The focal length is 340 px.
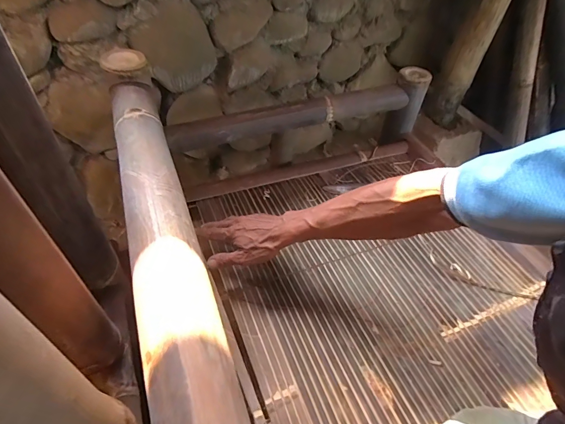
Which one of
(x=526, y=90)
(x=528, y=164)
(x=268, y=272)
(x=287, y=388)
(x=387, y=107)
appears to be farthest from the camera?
(x=526, y=90)

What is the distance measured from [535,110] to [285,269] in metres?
1.088

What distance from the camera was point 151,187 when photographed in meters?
0.377

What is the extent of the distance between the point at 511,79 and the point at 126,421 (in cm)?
137.0

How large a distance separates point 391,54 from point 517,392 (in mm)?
1116

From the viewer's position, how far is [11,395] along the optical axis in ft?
0.428

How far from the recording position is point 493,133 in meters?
1.291

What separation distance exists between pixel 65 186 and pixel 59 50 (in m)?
0.704

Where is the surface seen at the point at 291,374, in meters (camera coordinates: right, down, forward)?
(0.013, 0.232, 0.489)

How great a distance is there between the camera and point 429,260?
2.083ft

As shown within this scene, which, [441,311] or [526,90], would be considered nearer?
[441,311]

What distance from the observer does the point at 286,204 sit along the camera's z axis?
0.722 metres

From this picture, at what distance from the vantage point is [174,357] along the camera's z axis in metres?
0.255

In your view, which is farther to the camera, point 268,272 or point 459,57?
point 459,57

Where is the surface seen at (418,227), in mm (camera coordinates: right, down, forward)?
(170, 19, 426)

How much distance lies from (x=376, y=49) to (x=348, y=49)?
10.0 centimetres

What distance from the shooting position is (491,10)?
39.12 inches

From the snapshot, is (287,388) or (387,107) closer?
(287,388)

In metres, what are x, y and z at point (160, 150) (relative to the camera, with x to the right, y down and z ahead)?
(-0.161, -0.082, 0.444)

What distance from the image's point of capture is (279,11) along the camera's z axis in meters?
0.947

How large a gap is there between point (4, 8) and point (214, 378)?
0.901 metres

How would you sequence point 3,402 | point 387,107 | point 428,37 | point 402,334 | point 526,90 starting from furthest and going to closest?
point 428,37 → point 526,90 → point 387,107 → point 402,334 → point 3,402

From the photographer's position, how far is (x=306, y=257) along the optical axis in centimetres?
62.8
